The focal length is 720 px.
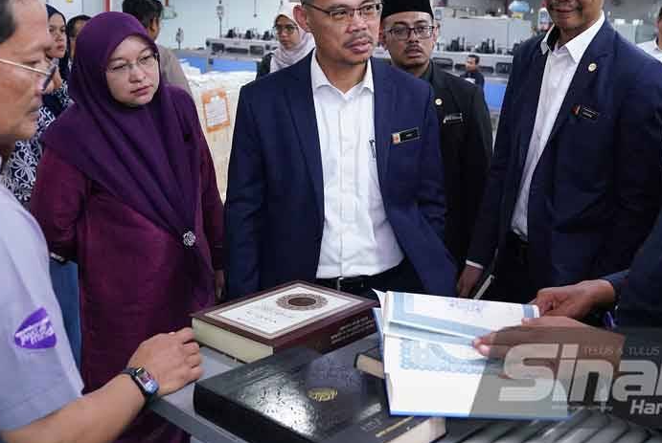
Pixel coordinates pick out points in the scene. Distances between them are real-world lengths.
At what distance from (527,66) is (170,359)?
4.99 ft

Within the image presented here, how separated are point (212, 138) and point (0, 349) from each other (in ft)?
10.4

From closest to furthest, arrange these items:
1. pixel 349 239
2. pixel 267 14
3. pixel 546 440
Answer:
pixel 546 440 → pixel 349 239 → pixel 267 14

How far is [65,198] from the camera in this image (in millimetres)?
2072

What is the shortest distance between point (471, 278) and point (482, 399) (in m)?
1.31

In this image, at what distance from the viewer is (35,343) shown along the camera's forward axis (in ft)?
3.11

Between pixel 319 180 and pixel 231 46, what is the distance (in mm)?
7816

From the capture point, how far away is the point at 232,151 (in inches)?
76.0

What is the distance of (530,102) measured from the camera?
6.76 feet

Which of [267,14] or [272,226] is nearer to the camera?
[272,226]

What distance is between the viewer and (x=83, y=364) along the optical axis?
7.34 feet

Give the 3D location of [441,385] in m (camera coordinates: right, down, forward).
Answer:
(0.15, 0.22, 0.95)

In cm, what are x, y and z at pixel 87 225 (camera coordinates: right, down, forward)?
(-71, 1, 211)

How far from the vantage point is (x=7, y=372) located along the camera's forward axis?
0.93m

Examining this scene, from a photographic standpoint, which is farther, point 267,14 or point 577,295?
point 267,14

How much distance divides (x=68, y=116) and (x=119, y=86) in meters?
0.18

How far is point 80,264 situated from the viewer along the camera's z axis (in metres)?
2.17

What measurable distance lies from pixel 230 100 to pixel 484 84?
3.42 metres

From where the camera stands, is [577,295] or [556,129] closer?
[577,295]

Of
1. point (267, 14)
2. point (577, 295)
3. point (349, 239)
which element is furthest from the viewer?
point (267, 14)

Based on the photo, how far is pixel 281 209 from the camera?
1.86 meters

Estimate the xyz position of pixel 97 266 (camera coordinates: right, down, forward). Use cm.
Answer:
(-68, 13, 211)

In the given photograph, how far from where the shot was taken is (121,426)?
1.06 m
